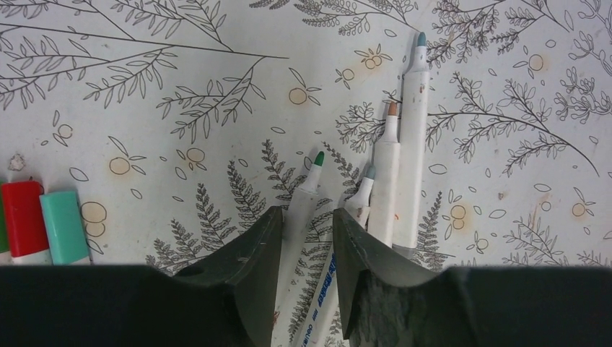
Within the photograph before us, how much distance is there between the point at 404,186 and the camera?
0.153 metres

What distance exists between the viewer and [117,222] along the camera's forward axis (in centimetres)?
14.2

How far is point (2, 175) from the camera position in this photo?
0.133 meters

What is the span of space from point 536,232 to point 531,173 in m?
0.034

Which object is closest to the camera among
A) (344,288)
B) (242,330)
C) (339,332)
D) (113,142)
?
(242,330)

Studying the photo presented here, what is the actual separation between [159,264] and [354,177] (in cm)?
10.3

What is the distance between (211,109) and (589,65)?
0.211m

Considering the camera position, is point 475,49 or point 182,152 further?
point 475,49

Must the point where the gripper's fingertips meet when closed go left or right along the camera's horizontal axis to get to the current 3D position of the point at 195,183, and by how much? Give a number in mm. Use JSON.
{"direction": "left", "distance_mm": 53}

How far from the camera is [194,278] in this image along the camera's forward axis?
68 mm

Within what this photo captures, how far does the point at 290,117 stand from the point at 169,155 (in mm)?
59

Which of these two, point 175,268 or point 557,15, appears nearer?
point 175,268

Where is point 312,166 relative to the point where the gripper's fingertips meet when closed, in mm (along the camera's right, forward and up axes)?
(3, 5, 23)

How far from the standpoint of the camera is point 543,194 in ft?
0.583

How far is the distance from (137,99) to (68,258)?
0.074m

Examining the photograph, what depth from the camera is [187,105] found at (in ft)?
0.470

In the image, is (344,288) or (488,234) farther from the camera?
(488,234)

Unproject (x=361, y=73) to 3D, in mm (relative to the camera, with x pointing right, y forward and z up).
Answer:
(26, 155, 52)

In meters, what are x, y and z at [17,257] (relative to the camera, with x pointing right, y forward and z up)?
(-0.120, 0.127, -0.033)

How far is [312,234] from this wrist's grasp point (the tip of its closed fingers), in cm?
1.3

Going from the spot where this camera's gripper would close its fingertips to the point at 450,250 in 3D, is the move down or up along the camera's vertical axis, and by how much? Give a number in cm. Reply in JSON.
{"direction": "down", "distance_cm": 2.2}

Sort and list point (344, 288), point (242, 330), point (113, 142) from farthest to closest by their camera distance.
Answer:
point (113, 142), point (344, 288), point (242, 330)

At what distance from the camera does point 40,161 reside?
135 millimetres

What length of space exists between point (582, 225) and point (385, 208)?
12.9 centimetres

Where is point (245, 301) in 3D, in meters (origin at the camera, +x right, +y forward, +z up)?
(-0.014, 0.069, -0.027)

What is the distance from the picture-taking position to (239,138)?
14.8cm

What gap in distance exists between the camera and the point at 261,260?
0.295 ft
